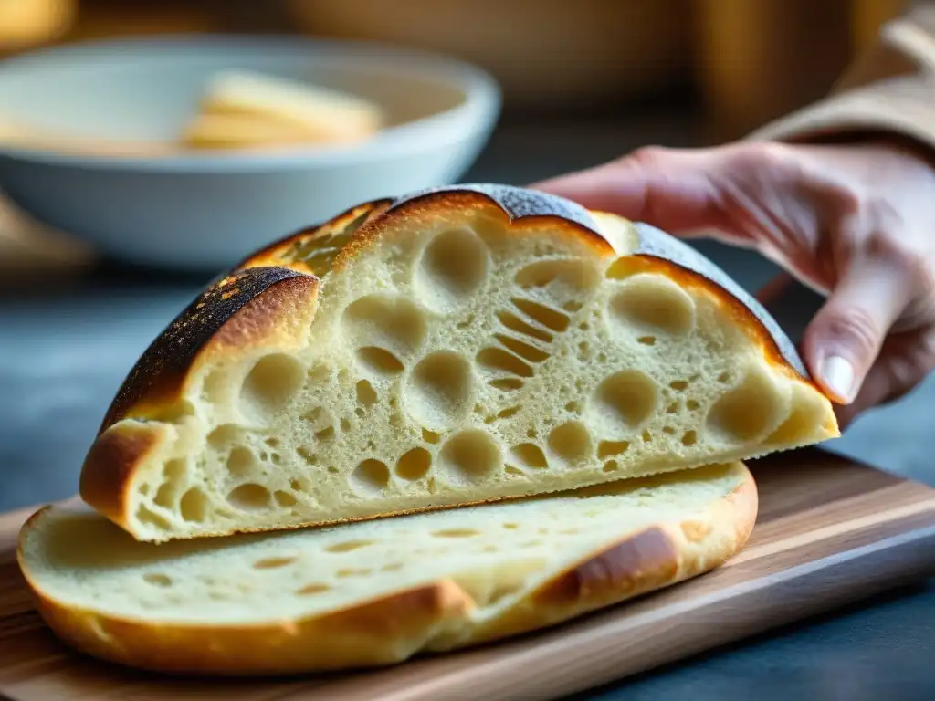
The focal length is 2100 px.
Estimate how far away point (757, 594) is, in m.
0.605
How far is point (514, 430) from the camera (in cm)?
62.3
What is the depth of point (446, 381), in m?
0.628
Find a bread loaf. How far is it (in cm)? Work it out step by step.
Pixel: (445, 371)
Endpoints: (109, 415), (776, 325)
Span in pixels = √((776 − 109)² + (415 − 325)²) = 673 px
Actual span ≈ 20.0 cm
Distance = focal length × actual span ÷ span in pixels = 2100 × 20.0 ÷ 673 = 62.4 cm
